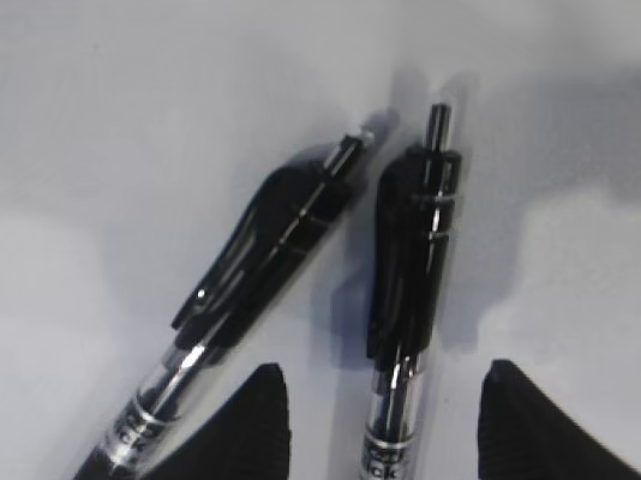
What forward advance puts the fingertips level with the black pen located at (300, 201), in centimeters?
around 1.0cm
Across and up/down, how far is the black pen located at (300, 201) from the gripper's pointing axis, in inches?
left: 0.6in; up: 1.4in
